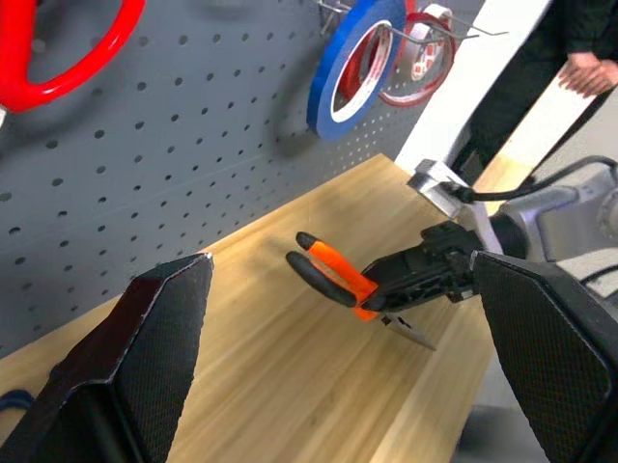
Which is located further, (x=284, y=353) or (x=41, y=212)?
(x=284, y=353)

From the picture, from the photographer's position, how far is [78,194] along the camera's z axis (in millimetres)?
242

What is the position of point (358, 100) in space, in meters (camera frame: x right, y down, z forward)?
(0.049, -0.127, 0.355)

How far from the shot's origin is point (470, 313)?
44.4 centimetres

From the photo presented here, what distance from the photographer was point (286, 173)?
1.415 ft

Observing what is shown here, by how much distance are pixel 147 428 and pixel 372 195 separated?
20.15 inches

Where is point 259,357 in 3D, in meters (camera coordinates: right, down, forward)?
(-0.040, 0.104, 0.322)

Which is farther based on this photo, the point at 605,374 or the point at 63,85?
the point at 63,85

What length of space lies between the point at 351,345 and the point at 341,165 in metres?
0.281

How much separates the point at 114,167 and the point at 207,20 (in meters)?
0.111

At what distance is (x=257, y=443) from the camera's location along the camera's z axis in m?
0.275

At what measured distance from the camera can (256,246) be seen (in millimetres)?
409

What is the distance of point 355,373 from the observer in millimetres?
341

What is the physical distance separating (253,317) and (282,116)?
188 millimetres

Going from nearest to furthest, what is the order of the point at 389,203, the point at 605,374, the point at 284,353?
the point at 605,374, the point at 284,353, the point at 389,203

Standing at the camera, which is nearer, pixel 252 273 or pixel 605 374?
pixel 605 374

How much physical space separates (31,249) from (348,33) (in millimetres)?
253

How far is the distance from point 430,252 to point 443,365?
0.484ft

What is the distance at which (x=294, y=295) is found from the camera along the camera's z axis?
1.244 feet

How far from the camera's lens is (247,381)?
30.5cm

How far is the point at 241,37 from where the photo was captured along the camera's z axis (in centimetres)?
25.8

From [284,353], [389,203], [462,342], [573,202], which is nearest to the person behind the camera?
[573,202]

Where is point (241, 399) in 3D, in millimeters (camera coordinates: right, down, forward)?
(-50, 128, 293)
